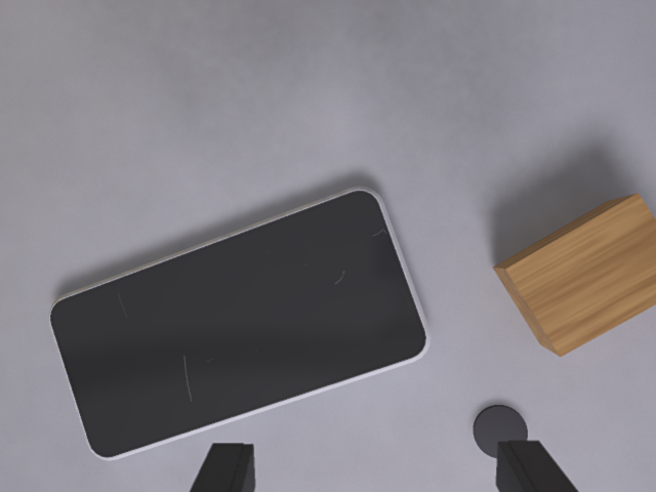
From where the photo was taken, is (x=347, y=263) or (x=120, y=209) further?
(x=120, y=209)

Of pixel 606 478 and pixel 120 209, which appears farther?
pixel 120 209

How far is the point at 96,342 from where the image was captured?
0.760 feet

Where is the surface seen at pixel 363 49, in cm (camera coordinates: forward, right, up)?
(22.8, 1.5, 8.5)

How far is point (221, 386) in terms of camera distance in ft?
0.73

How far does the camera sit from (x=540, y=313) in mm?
191

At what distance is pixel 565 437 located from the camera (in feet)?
0.70

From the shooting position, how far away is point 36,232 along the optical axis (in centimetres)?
24.5

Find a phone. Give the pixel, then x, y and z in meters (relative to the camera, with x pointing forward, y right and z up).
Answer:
(239, 325), at (0.224, -0.038, -0.034)

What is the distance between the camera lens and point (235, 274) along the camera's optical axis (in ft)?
0.74

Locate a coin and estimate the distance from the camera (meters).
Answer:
(498, 427), 0.216 meters

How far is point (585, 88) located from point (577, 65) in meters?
0.01

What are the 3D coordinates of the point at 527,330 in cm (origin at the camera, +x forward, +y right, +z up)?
(21.7, 8.2, -3.5)

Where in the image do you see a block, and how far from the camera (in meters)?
[585,275], 0.190 meters

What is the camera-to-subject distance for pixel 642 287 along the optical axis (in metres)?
0.19

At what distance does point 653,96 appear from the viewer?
0.21 meters

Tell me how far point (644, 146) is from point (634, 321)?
0.07 metres

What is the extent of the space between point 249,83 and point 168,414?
14.9 centimetres

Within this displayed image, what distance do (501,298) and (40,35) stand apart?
24.1cm
